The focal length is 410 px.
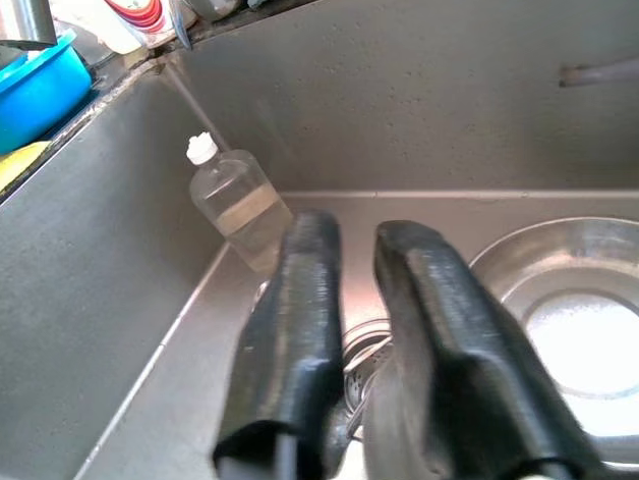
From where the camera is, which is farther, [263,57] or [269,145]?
[269,145]

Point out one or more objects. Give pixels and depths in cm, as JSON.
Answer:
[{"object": "steel plate", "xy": [577, 313], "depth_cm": 29.6}]

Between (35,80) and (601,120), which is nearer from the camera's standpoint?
(601,120)

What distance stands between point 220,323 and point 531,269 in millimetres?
317

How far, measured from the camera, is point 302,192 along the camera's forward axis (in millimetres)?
495

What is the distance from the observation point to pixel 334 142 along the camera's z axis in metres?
0.41

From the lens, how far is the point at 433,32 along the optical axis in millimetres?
284

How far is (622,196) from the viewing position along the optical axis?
0.31 meters

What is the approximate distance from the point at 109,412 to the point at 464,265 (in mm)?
450

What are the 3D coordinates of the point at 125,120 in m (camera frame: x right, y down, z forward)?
(-0.194, -0.120, 0.408)

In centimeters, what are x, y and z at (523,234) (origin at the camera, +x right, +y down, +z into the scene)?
(18.0, -0.5, 35.9)

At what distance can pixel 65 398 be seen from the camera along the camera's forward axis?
0.38 metres

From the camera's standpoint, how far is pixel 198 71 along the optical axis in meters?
0.43

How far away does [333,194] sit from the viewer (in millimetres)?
473

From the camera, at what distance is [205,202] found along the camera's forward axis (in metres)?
0.39

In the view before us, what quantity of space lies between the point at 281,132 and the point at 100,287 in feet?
0.78

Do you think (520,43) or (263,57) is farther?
(263,57)

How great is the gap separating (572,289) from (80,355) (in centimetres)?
42.7
